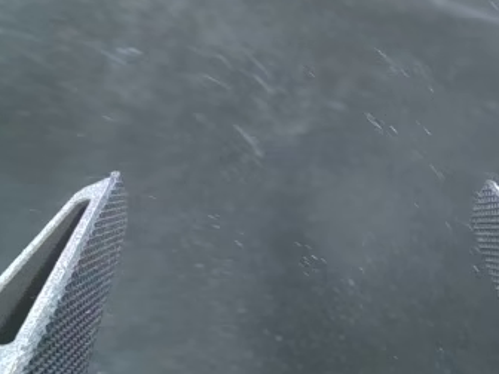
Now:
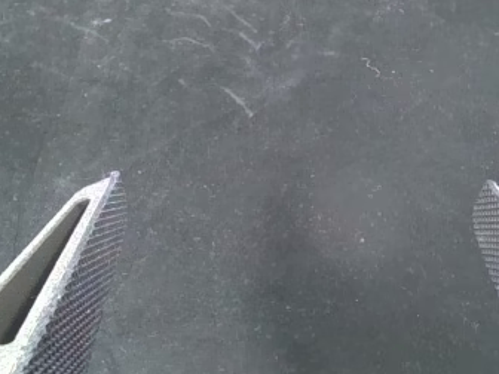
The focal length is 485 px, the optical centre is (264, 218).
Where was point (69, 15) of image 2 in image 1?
[98, 41]
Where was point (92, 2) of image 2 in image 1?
[122, 31]
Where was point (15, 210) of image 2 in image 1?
[30, 220]
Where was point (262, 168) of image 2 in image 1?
[265, 206]
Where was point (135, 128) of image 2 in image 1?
[151, 155]
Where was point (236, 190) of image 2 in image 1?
[240, 224]
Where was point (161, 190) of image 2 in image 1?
[170, 216]
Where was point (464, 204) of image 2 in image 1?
[447, 258]
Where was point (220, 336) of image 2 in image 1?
[213, 359]
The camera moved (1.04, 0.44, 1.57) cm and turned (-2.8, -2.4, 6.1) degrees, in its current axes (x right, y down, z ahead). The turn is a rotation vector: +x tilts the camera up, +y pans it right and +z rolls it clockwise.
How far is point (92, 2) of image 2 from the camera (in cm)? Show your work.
In image 1: (122, 31)
Lens distortion: small
Corrected for the turn = (122, 31) rotated by (2.8, 2.4, -6.1) degrees = (121, 21)
Disparity in x = 121 - 92 = 29 px
Pixels from centre = 121 - 264 = -143 px
Depth = (focal length * move right - pixels from centre * move ahead) / disparity = (485 * 1.04 - (-143) * 1.57) / 29 = (504.4 - (-224.51)) / 29 = 728.91 / 29 = 25.1 cm
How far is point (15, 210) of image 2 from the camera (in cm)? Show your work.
In image 1: (30, 220)
Lens distortion: small
Corrected for the turn = (30, 220) rotated by (2.8, 2.4, -6.1) degrees = (55, 220)
Disparity in x = 55 - 15 = 40 px
Pixels from centre = 55 - 264 = -209 px
Depth = (focal length * move right - pixels from centre * move ahead) / disparity = (485 * 1.04 - (-209) * 1.57) / 40 = (504.4 - (-328.13)) / 40 = 832.53 / 40 = 20.8 cm
